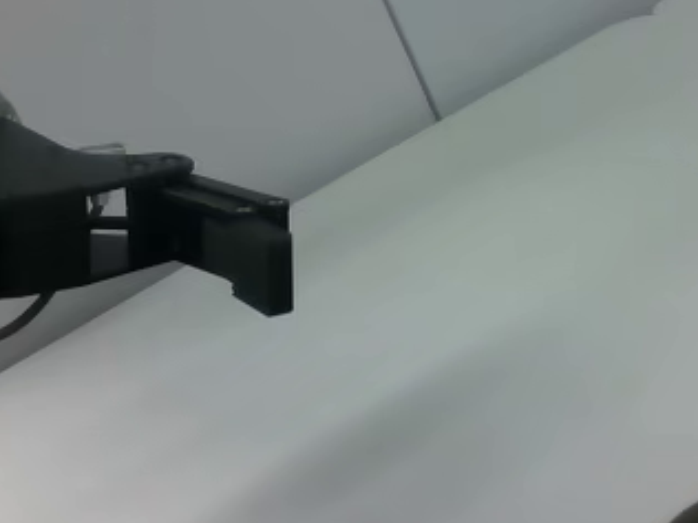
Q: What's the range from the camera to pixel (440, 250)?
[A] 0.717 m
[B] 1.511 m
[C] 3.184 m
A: A
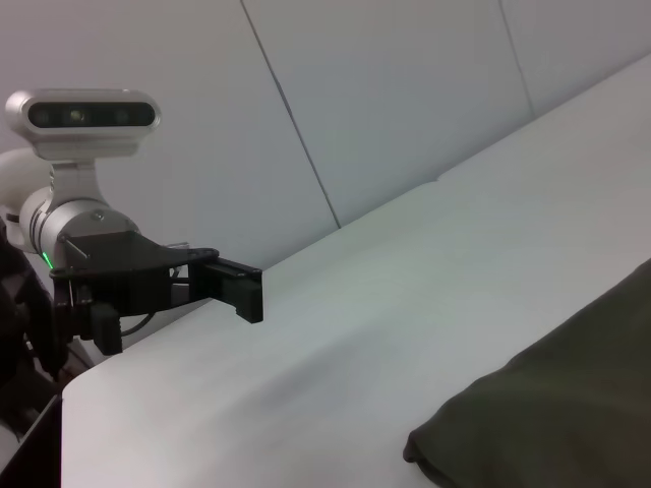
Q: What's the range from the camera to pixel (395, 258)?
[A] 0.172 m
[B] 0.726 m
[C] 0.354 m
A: B
